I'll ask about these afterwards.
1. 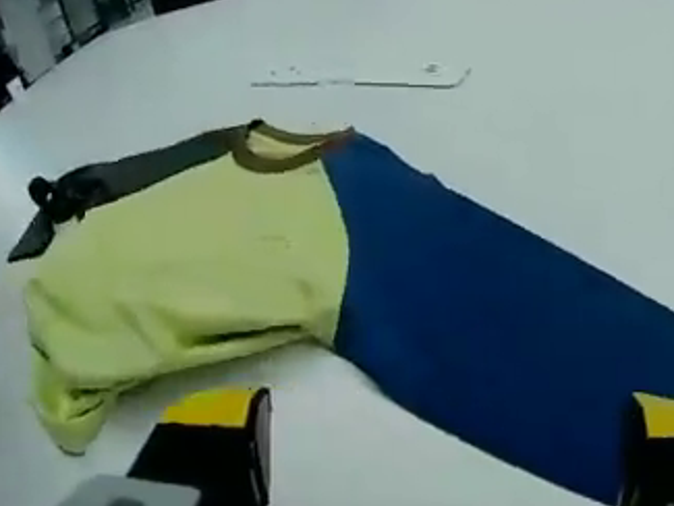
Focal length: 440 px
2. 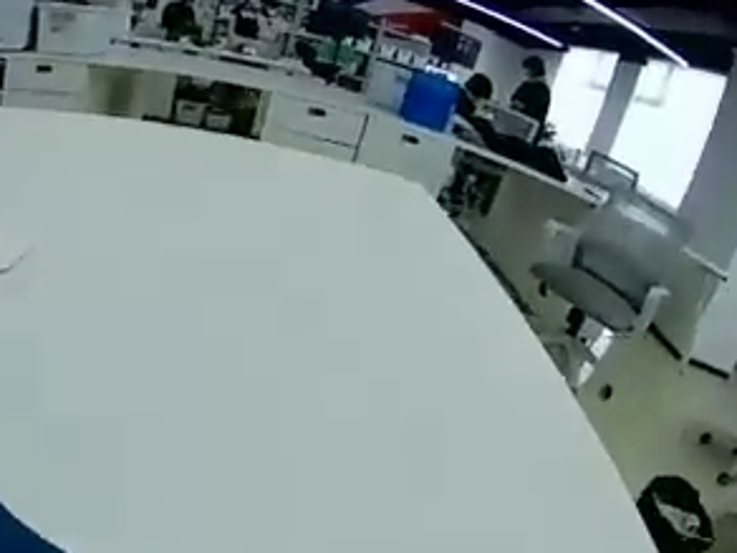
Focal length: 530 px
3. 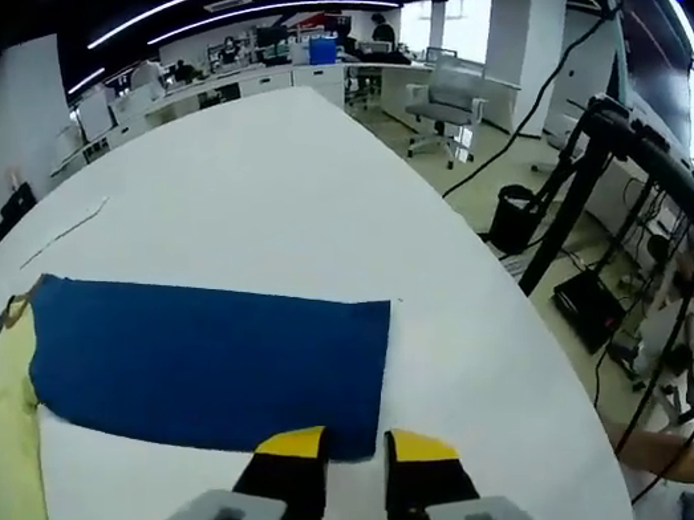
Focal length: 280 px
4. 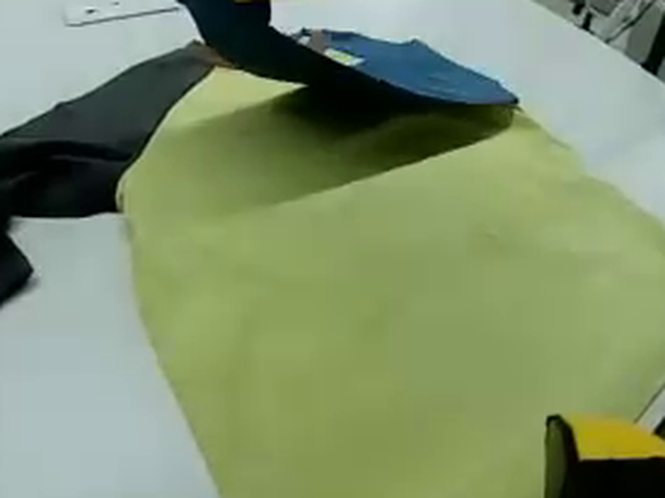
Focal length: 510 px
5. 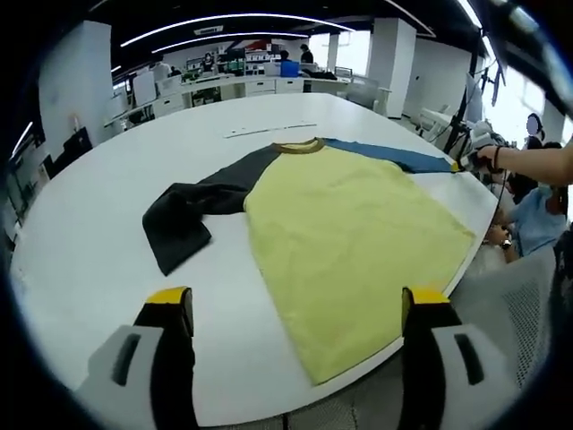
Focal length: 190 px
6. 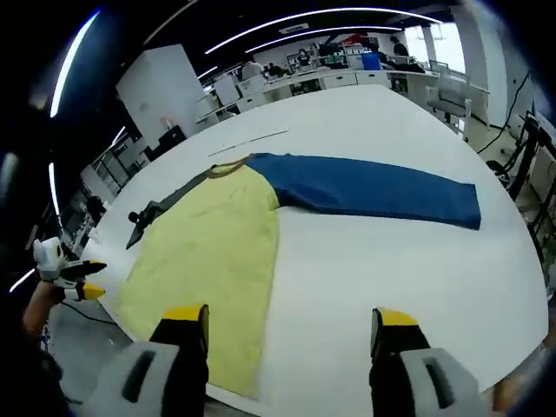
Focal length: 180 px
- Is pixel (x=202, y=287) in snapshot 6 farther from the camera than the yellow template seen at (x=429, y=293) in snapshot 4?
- no
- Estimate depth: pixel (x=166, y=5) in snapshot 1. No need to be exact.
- approx. 2.59 meters
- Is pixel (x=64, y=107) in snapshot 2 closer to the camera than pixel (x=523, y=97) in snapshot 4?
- no
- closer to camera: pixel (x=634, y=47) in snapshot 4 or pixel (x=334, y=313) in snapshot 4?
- pixel (x=334, y=313) in snapshot 4
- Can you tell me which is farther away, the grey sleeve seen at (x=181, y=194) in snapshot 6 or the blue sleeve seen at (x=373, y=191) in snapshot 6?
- the grey sleeve
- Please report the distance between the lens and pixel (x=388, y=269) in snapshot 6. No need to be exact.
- approx. 0.16 meters
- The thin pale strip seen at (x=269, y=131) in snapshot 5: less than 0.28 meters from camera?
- no
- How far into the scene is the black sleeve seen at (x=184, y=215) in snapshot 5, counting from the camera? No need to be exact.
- approx. 0.24 meters
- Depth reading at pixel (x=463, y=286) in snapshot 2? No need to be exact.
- approx. 0.52 meters
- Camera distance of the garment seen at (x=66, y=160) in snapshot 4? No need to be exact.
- approx. 0.28 meters
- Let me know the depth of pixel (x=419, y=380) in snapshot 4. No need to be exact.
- approx. 0.23 meters
